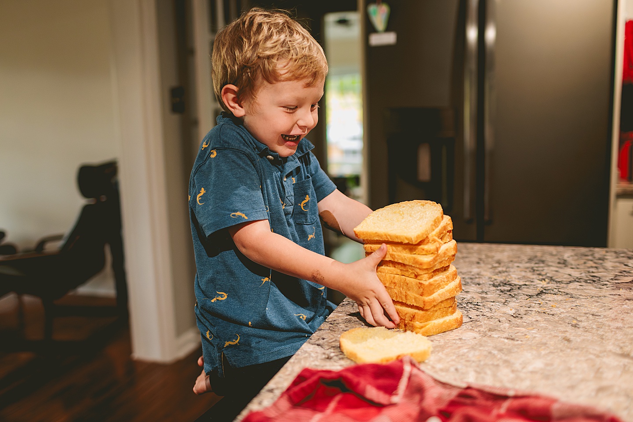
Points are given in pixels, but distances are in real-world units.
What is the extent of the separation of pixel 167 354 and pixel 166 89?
5.34 feet

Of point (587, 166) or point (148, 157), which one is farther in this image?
point (148, 157)

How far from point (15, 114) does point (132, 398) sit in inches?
132

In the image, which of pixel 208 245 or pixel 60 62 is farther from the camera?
pixel 60 62

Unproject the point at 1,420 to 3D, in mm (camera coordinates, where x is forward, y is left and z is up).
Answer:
(2191, 1547, -1033)

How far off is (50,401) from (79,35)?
3.21 m

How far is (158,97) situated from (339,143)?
6.28 meters

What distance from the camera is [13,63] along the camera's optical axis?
169 inches

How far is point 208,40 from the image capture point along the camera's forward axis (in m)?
2.76

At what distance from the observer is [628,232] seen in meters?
2.24

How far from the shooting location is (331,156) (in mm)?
8719

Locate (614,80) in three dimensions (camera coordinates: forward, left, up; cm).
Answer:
(211, -142, 62)

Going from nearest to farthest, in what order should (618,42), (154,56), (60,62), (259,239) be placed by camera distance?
(259,239)
(618,42)
(154,56)
(60,62)

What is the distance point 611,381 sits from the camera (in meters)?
0.60

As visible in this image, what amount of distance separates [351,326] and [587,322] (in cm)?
41

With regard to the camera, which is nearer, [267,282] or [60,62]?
[267,282]

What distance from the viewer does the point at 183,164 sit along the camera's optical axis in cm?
287

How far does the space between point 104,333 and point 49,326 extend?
1.30ft

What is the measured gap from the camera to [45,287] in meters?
2.93

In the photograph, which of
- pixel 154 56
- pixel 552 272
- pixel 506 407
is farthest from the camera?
pixel 154 56

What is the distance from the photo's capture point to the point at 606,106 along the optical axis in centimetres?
214

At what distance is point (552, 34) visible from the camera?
7.09ft

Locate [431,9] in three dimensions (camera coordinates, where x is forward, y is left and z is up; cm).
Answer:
(226, -59, 102)
